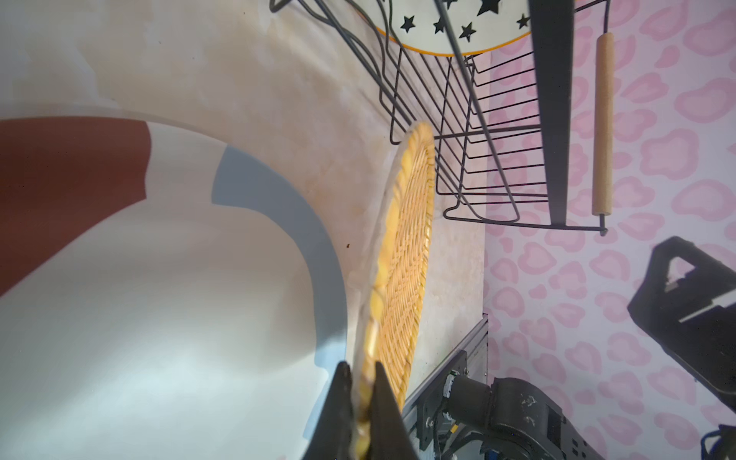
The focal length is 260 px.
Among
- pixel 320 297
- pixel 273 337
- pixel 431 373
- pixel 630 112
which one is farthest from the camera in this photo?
pixel 630 112

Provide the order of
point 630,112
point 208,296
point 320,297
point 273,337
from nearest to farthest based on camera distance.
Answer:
point 208,296 < point 273,337 < point 320,297 < point 630,112

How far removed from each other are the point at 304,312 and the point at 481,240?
52.2 centimetres

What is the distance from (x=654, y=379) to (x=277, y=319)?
750 millimetres

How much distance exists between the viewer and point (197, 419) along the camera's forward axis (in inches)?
5.60

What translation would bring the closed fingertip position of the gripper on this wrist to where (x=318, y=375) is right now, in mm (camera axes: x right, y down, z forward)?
(-32, 61, 118)

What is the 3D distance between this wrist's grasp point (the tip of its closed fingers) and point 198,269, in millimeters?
103

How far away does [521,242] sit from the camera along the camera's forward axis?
25.23 inches

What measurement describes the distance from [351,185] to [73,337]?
191 mm

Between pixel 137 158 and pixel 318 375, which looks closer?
pixel 137 158

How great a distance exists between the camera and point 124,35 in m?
0.116

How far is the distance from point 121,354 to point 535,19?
0.226 metres

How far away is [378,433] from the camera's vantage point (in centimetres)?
6.2

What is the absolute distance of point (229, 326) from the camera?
155 millimetres

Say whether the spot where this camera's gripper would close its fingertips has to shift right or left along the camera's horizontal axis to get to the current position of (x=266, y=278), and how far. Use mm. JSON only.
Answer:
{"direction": "left", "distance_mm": 60}

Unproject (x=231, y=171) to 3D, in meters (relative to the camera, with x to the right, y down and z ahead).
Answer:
(-0.073, -0.032, 0.150)

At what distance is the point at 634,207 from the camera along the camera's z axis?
522 mm

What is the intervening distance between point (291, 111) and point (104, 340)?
0.158 m

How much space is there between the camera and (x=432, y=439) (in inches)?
15.30

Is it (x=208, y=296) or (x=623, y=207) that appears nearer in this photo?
(x=208, y=296)

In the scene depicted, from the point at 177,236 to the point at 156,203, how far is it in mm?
18

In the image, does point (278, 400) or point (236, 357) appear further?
point (278, 400)

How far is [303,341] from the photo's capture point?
0.653ft

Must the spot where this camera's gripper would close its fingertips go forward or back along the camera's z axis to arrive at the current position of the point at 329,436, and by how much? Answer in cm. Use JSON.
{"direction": "back", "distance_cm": 3.2}

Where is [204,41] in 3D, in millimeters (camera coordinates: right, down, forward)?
(-84, -97, 141)

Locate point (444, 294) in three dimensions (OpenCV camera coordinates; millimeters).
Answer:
(146, 103, 433)

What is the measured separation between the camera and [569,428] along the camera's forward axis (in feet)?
1.131
